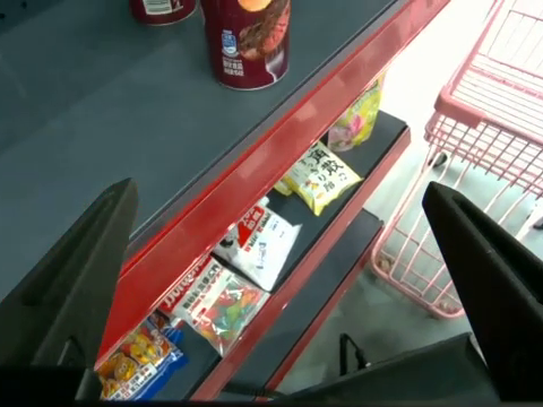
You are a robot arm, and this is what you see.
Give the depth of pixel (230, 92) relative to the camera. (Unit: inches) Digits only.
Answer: 11.8
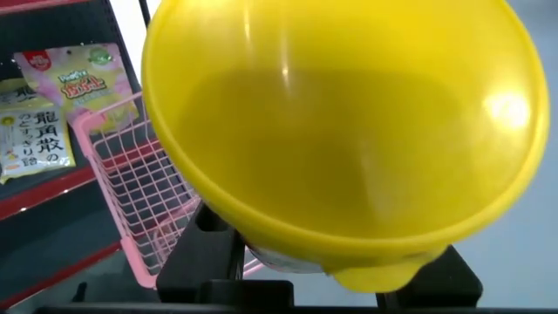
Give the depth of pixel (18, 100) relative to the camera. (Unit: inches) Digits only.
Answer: 25.6
